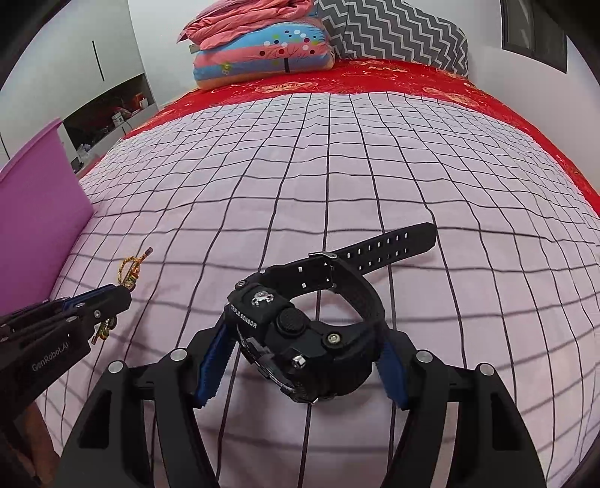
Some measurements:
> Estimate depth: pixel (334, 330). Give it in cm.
8.2
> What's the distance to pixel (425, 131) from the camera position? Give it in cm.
30.1
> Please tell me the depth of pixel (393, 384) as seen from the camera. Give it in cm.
7.1
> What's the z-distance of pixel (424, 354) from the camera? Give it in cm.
7.2
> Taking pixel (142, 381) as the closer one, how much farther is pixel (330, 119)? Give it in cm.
28.2
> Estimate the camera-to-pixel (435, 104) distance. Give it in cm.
41.2
